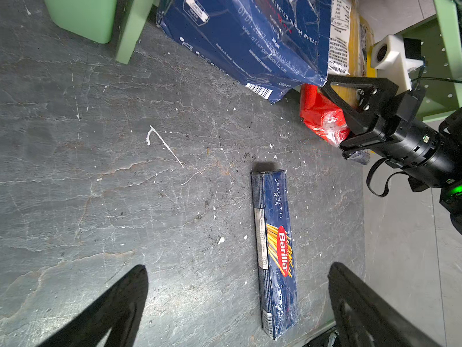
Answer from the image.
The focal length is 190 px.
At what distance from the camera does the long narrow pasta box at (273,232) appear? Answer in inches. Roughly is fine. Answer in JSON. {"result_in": 14}
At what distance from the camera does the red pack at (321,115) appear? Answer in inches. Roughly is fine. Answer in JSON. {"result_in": 9}
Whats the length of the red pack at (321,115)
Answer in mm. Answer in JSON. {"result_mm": 83}
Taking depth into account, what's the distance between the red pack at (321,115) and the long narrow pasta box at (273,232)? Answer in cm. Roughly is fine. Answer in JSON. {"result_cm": 20}
